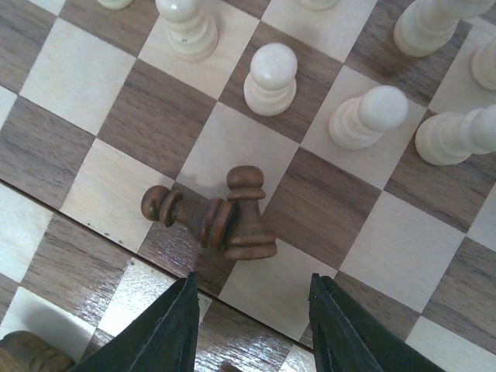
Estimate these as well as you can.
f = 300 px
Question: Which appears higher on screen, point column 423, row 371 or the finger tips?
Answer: The finger tips

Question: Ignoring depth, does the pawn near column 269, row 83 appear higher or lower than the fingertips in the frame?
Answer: Higher

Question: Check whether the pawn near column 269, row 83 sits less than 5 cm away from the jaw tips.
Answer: Nope

